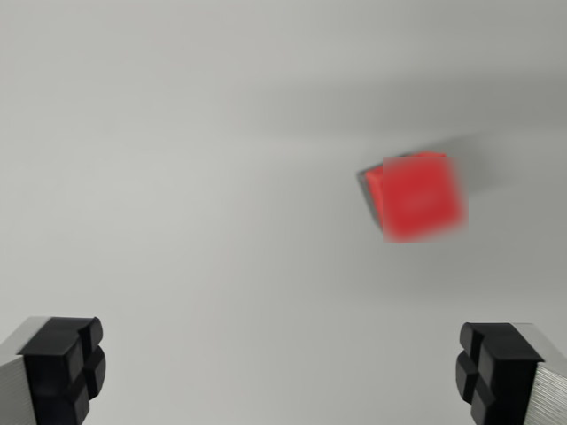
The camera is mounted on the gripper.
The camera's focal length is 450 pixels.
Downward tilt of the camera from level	80°
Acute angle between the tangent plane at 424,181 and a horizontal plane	4°
